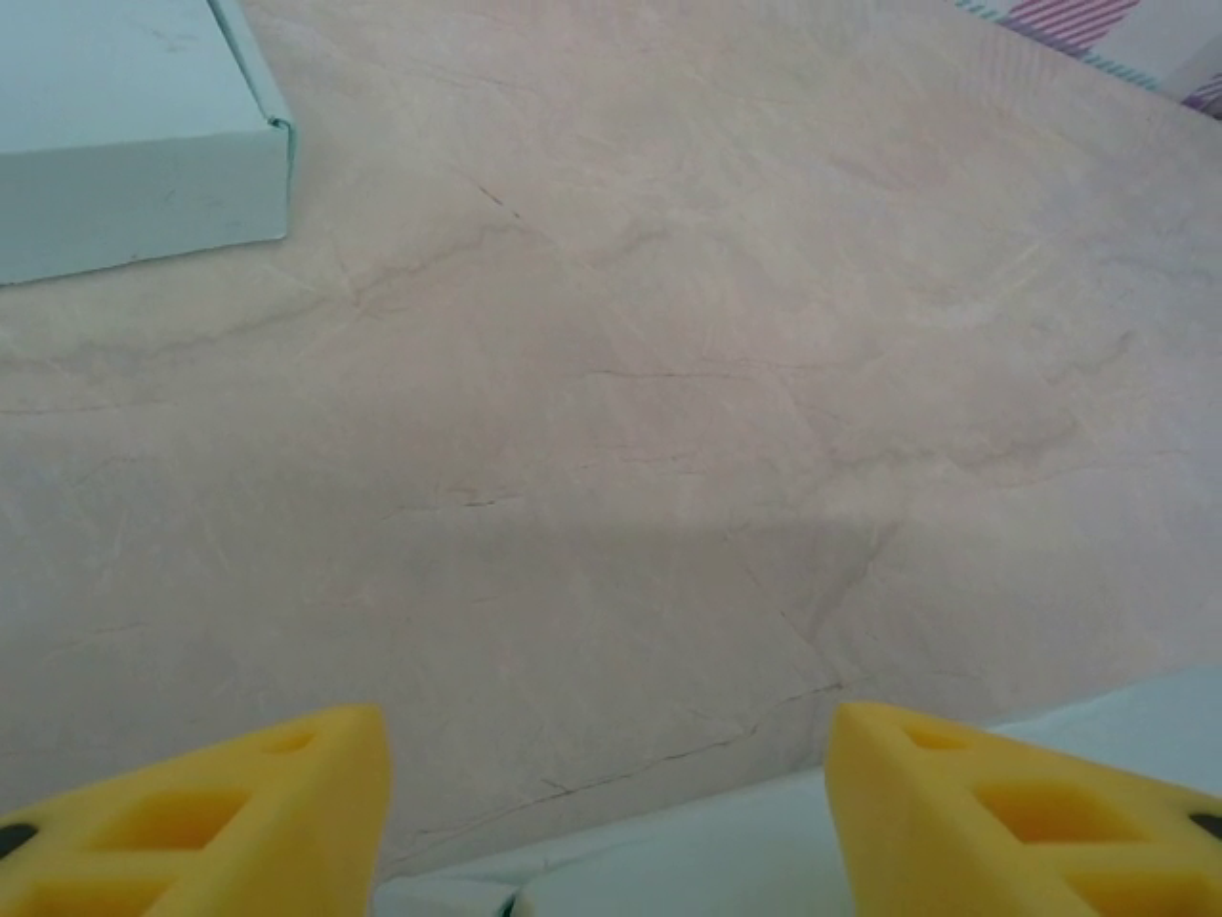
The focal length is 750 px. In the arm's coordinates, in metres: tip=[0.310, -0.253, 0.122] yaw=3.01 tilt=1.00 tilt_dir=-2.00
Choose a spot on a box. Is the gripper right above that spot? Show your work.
Box: at (146, 125)
Going straight down, the gripper lands at: (421, 796)
Gap right in the picture ~ -0.088 m
Gap up in the picture ~ 0.140 m
Picture right, in the arm's axes = (cos(yaw), sin(yaw)) = (cos(3.01), sin(3.01)) = (-0.991, 0.131)
Picture up, in the arm's axes = (-sin(yaw), cos(yaw)) = (-0.131, -0.991)
Move = gap right * picture right + gap up * picture up = -0.088 * (-0.991, 0.131) + 0.140 * (-0.131, -0.991) = (0.069, -0.150) m
New position = tip + move = (0.310, -0.253) + (0.069, -0.150) = (0.379, -0.403) m
Distance to move = sqrt(0.069**2 + (-0.150)**2) = 0.165 m
Lined up (within 0.02 m)? 0.165 >= 0.02, so no
